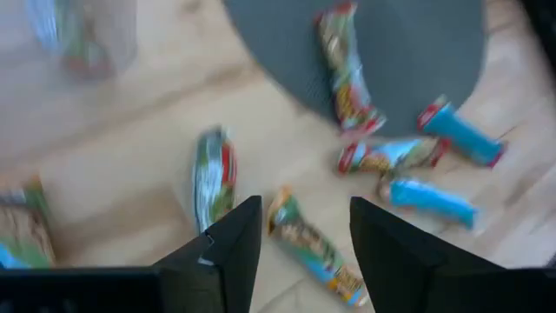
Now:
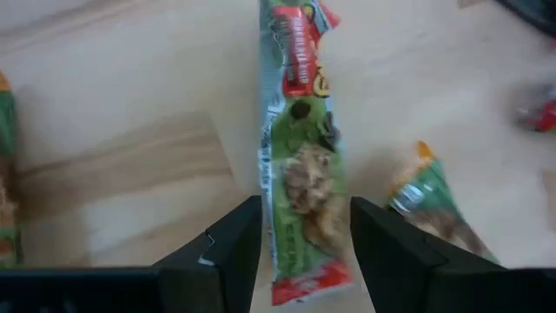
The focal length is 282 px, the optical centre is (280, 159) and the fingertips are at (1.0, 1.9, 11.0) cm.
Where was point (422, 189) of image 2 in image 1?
[287, 211]
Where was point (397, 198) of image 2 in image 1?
[275, 218]
